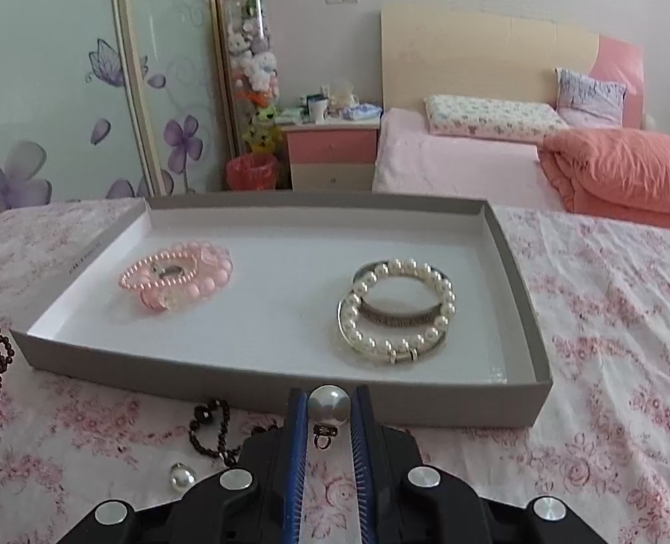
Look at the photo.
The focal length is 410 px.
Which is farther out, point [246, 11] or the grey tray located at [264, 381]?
point [246, 11]
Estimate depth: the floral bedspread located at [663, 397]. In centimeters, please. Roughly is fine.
18 cm
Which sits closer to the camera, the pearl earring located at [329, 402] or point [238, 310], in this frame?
the pearl earring located at [329, 402]
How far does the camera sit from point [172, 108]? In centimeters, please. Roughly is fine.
165 cm
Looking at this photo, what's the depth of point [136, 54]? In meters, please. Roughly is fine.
1.29 m
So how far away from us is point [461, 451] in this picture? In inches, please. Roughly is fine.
7 in
